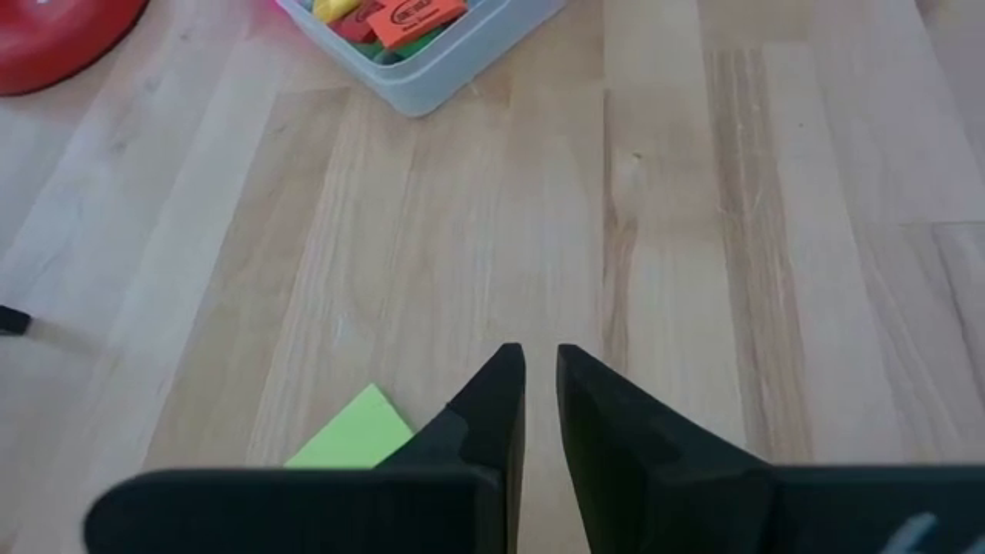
Prompt: How far ahead of the fingertips is the orange block, measured along the gripper's pointing direction, in meters? Reply in plain English.
Response: Still 0.189 metres.

Prompt: Vertically, in the tool's frame, how far is it from the tool tip's line to the orange block, in meters? Reply in plain English.
Response: Roughly 0.093 metres up.

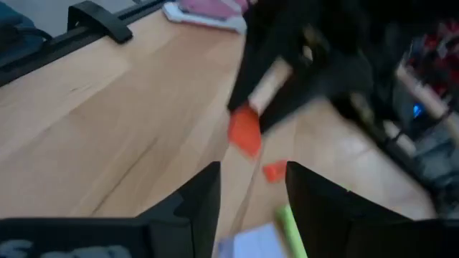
Prompt: How far ahead of the fingertips is the red eraser at pixel (x=244, y=135), measured along the gripper's pointing direction, in meters? Reply in plain English.
Response: Still 0.024 metres.

Prompt: Vertically, in the tool's frame, how far is it from the tool tip's line to the green eraser at pixel (x=284, y=212), in meters? Reply in plain English.
Response: Roughly 0.118 metres down.

